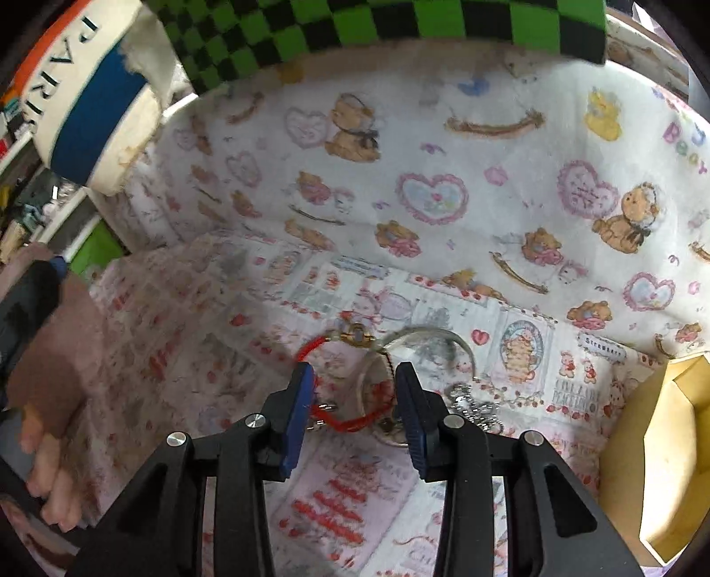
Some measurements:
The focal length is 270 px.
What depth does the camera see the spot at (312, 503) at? Maybe 10.6 centimetres.
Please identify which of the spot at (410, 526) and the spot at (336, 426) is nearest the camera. Pretty sure it's the spot at (410, 526).
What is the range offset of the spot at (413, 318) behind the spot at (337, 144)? My estimate is 3.8 centimetres.
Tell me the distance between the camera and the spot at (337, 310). 16.9 centimetres or so.
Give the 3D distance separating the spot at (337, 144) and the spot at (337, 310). It's about 9.7 centimetres.
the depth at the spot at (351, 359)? Looks like 14.9 centimetres.
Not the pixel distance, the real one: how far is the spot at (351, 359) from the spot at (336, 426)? Around 3.8 centimetres, point to point.
